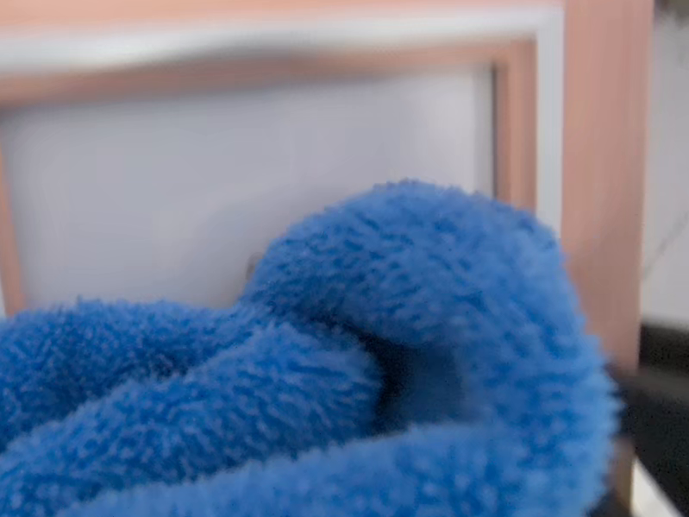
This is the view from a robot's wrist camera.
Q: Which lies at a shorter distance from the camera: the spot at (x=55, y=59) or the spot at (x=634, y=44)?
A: spot at (x=55, y=59)
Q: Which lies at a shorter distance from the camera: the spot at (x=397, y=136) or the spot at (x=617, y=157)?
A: spot at (x=397, y=136)
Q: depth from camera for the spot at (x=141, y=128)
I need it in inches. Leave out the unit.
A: 3.7
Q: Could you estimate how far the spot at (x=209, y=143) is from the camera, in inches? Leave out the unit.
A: 3.9
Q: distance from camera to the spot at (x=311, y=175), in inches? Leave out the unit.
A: 4.3
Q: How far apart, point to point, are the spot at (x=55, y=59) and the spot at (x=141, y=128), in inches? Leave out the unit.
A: 0.7
